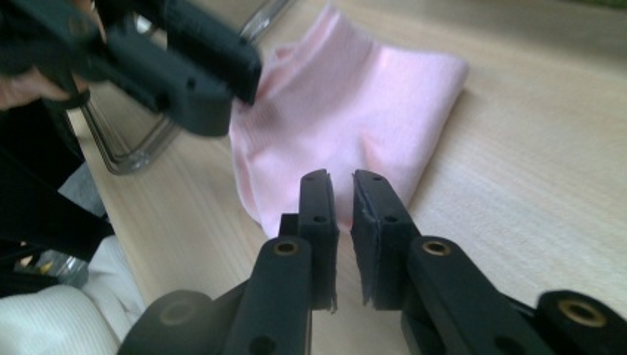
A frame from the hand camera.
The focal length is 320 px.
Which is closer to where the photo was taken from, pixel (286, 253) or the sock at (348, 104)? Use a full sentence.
Between pixel (286, 253) and the sock at (348, 104), the one that comes first in depth is pixel (286, 253).
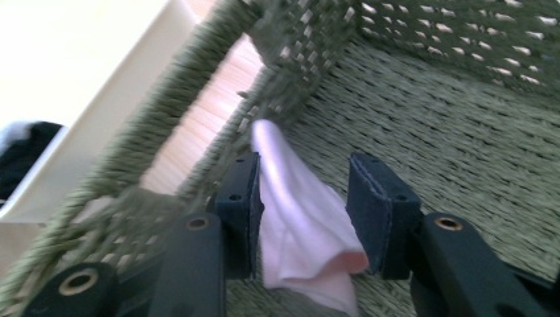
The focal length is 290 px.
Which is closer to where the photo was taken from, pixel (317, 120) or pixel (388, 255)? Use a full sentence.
Between pixel (317, 120) and pixel (388, 255), the one that comes first in depth is pixel (388, 255).
